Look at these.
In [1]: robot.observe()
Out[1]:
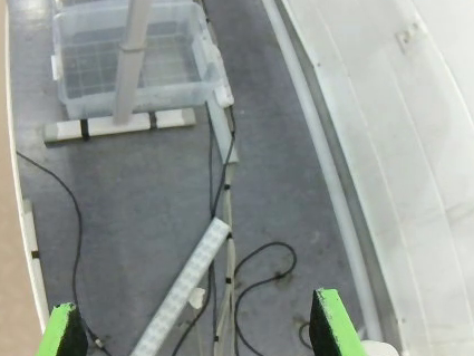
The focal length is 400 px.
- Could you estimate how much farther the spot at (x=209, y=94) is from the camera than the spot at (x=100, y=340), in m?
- Roughly 0.35 metres
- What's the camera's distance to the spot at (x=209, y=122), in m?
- Roughly 1.39 metres
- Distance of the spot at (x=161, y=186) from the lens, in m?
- Roughly 1.26 metres
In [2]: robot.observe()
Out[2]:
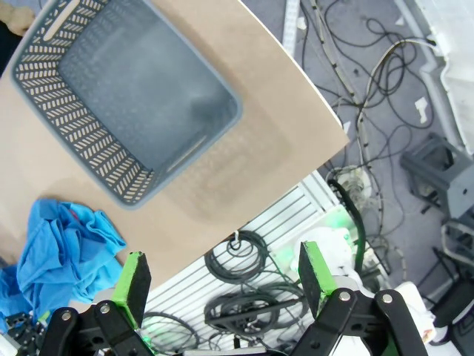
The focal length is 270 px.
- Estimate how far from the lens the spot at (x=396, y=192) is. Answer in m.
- Roughly 1.47 metres
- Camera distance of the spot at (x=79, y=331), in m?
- Roughly 0.08 metres
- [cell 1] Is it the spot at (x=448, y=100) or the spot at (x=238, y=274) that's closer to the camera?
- The spot at (x=448, y=100)
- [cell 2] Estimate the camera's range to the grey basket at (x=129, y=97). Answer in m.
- Roughly 0.41 metres
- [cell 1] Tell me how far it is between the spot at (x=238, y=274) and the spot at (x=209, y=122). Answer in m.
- Roughly 0.52 metres
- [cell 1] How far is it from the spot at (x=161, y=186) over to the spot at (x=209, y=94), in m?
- Roughly 0.37 metres
